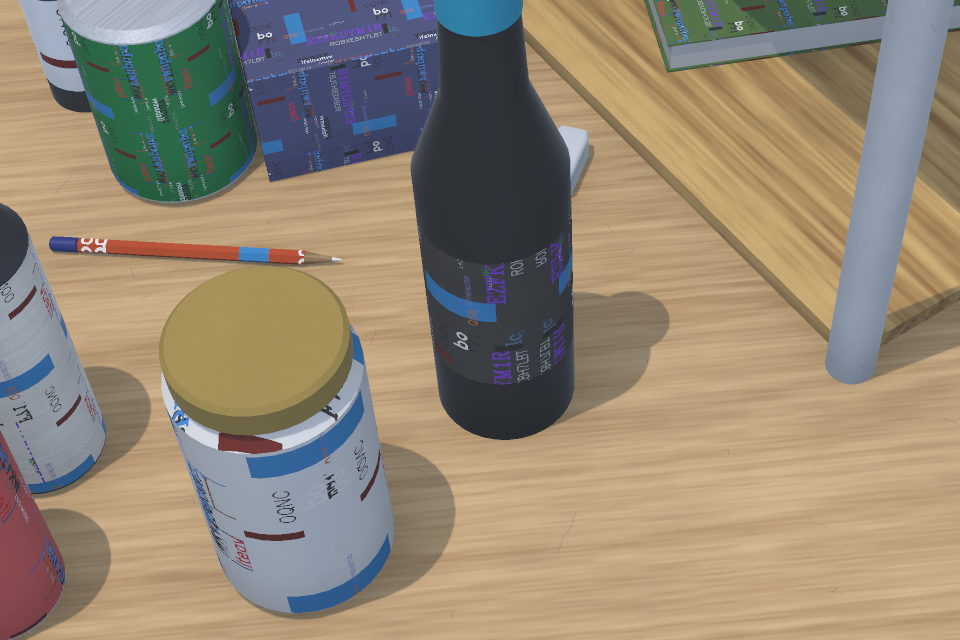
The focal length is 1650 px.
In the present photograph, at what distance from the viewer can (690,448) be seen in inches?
27.52

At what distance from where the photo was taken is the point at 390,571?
0.670 metres

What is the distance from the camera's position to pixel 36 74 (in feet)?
2.855

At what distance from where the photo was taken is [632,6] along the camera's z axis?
86.4 cm

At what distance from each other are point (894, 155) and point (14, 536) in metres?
0.356

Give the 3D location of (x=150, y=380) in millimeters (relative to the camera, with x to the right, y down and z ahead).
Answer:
(-147, 27, 738)

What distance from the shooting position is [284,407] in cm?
55.5

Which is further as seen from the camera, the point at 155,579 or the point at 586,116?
the point at 586,116

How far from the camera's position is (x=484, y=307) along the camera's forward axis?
63.8 cm

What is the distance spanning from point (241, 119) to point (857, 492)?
336 mm

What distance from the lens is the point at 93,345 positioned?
29.63 inches

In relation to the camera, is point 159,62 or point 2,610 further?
point 159,62

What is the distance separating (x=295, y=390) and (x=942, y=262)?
1.088 ft

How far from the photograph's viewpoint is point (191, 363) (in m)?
0.567

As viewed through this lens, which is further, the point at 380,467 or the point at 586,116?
the point at 586,116

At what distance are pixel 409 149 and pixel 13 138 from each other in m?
0.204

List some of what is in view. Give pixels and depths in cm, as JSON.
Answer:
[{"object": "jar", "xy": [279, 436], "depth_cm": 56.6}, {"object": "can", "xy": [164, 93], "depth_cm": 74.6}]

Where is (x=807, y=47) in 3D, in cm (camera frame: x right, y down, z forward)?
(16.5, -13.7, 83.3)
